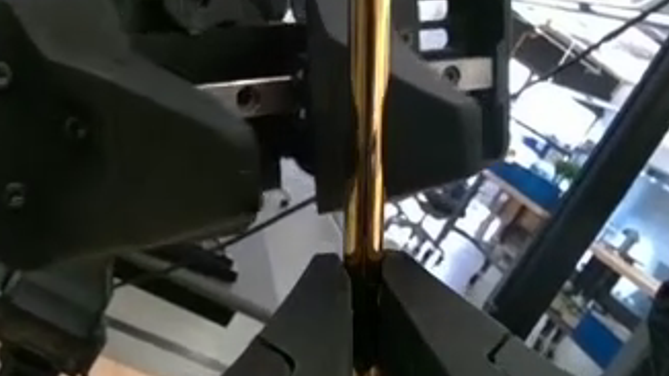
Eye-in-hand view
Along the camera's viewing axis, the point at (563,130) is 433 centimetres out.
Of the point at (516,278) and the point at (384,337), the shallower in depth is the point at (384,337).
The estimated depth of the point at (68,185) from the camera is 13 centimetres.
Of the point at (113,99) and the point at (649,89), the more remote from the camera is the point at (649,89).
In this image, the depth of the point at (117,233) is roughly 12 centimetres.
